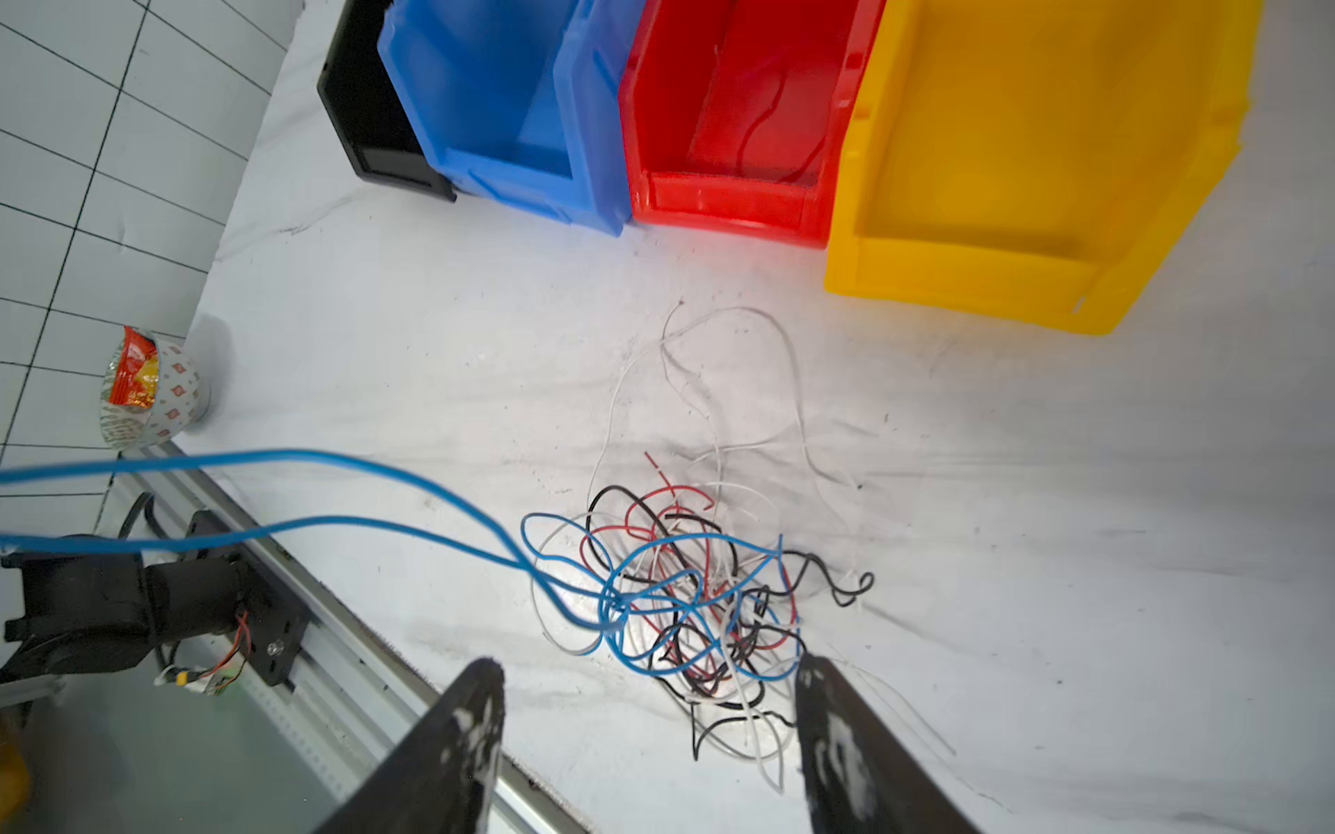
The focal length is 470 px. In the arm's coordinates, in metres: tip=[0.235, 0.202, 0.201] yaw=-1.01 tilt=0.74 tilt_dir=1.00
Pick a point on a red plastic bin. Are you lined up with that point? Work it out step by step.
Red plastic bin: pixel (744, 74)
Spot straight below the gripper: (770, 575)
Offset right in the image ≈ -0.001 m
Offset up in the image ≈ 0.298 m
Image right, in the arm's axes = (cos(yaw), sin(yaw)) = (cos(-1.01), sin(-1.01)) = (0.532, -0.847)
Image up, in the arm's axes = (-sin(yaw), cos(yaw)) = (0.847, 0.532)
Move = offset right · image right + offset up · image up = -0.001 · (0.532, -0.847) + 0.298 · (0.847, 0.532) = (0.252, 0.159) m
Goal = tip + move = (0.235, 0.202) + (0.252, 0.159) = (0.487, 0.361) m
Distance to move = √(0.252² + 0.159²) = 0.298 m
Lined up (within 0.02 m)? 0.298 ≥ 0.02, so no
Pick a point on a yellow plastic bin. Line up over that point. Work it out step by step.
Yellow plastic bin: pixel (1040, 146)
Spot straight below the gripper: (770, 575)
Offset right in the image ≈ 0.147 m
Offset up in the image ≈ 0.205 m
Image right, in the arm's axes = (cos(yaw), sin(yaw)) = (cos(-1.01), sin(-1.01)) = (0.532, -0.847)
Image up, in the arm's axes = (-sin(yaw), cos(yaw)) = (0.847, 0.532)
Move = offset right · image right + offset up · image up = 0.147 · (0.532, -0.847) + 0.205 · (0.847, 0.532) = (0.252, -0.015) m
Goal = tip + move = (0.235, 0.202) + (0.252, -0.015) = (0.487, 0.187) m
Distance to move = √(0.252² + (-0.015)²) = 0.252 m
Lined up to begin with (within 0.02 m)? 0.252 ≥ 0.02, so no
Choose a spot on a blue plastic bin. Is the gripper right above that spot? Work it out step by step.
Blue plastic bin: pixel (503, 71)
Spot straight below the gripper: (770, 575)
Offset right in the image ≈ -0.172 m
Offset up in the image ≈ 0.333 m
Image right, in the arm's axes = (cos(yaw), sin(yaw)) = (cos(-1.01), sin(-1.01)) = (0.532, -0.847)
Image up, in the arm's axes = (-sin(yaw), cos(yaw)) = (0.847, 0.532)
Move = offset right · image right + offset up · image up = -0.172 · (0.532, -0.847) + 0.333 · (0.847, 0.532) = (0.191, 0.323) m
Goal = tip + move = (0.235, 0.202) + (0.191, 0.323) = (0.426, 0.525) m
Distance to move = √(0.191² + 0.323²) = 0.375 m
Lined up (within 0.02 m)? 0.375 ≥ 0.02, so no
